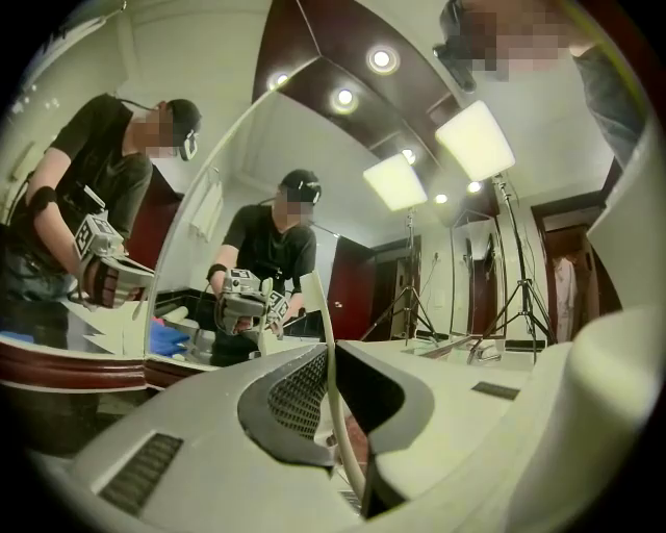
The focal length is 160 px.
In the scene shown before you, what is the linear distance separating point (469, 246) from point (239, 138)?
227.3 centimetres

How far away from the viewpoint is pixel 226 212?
4.478ft

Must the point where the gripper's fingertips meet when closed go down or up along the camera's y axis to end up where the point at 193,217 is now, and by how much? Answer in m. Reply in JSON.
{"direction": "up", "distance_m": 0.344}

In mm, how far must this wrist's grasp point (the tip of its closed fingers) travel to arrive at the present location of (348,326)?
1925

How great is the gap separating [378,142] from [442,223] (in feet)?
3.62

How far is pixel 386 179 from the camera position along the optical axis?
0.92 m

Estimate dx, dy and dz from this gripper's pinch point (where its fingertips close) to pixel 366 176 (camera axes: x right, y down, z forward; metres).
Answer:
(0.238, -0.629, 0.829)

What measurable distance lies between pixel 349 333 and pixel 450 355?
1525mm

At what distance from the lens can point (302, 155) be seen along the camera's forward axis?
3.869ft

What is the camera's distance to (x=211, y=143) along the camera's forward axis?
23.12 inches

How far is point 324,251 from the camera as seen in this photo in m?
1.97

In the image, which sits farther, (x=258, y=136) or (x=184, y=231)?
(x=258, y=136)

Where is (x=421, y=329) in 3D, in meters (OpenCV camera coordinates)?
(0.957, 0.680, 1.418)

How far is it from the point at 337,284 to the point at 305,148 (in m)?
1.48

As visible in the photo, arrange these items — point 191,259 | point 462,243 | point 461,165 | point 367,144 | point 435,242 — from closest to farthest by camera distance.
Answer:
point 461,165 → point 367,144 → point 191,259 → point 462,243 → point 435,242

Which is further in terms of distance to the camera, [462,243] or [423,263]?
[423,263]

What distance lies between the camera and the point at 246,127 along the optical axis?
906mm

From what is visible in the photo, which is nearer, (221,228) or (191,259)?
(191,259)

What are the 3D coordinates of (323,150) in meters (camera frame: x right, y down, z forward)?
(-0.050, -0.908, 1.094)

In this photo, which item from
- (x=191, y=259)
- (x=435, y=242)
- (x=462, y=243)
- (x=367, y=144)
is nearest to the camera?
(x=367, y=144)

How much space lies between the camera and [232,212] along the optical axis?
140.2 centimetres

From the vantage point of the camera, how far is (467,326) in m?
1.08

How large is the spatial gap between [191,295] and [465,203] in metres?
2.53

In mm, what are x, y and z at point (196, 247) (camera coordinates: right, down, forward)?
(-1045, -131, 1011)

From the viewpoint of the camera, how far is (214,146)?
641 millimetres

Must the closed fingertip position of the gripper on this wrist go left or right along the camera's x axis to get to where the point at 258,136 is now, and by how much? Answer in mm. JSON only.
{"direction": "left", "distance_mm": 592}

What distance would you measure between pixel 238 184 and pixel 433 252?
2244 mm
